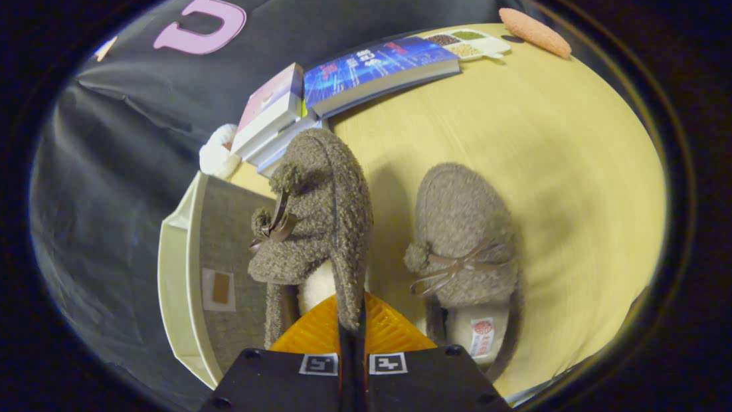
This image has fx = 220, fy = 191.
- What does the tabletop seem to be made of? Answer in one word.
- Wood
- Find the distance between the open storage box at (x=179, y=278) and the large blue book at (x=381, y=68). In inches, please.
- 19.2 in
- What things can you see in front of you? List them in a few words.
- Slippers, books, storage box, divided tray, orange oblong object
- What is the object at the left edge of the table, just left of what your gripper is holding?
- It is an open storage box with pale edges and a grey inside.
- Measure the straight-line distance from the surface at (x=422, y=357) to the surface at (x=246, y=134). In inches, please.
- 16.2 in
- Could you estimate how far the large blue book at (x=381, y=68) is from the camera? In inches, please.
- 11.0 in
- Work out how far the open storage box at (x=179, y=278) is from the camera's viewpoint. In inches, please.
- 8.6 in
